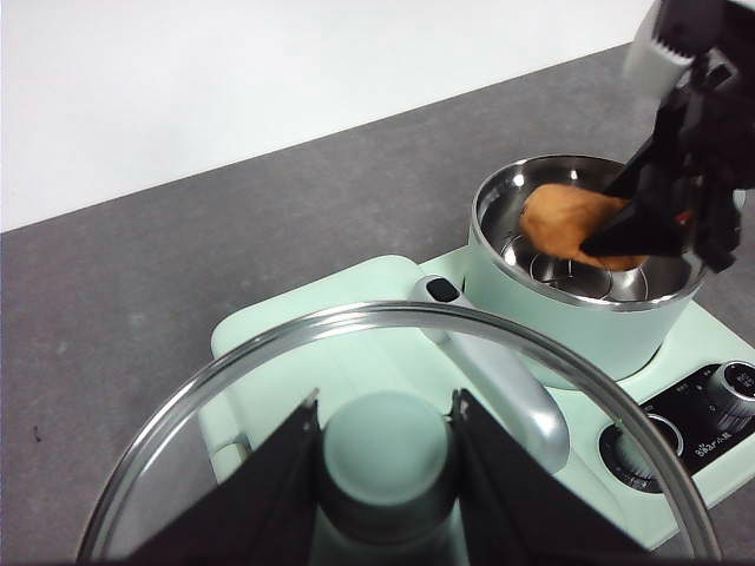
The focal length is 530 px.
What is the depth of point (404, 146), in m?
0.69
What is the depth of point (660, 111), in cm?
31.6
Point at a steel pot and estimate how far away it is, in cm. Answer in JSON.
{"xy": [577, 310], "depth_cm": 32.6}
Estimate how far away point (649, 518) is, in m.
0.31
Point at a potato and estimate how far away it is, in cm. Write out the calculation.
Location: (565, 222)
Edge pixels: (577, 261), (594, 192)
Apparent size = √((594 - 577)² + (261 - 192)²) = 71 px
Physical size ≈ 4.8 cm
Distance = focal length × physical size / apparent size = 530 × 4.8 / 71 = 35.8 cm
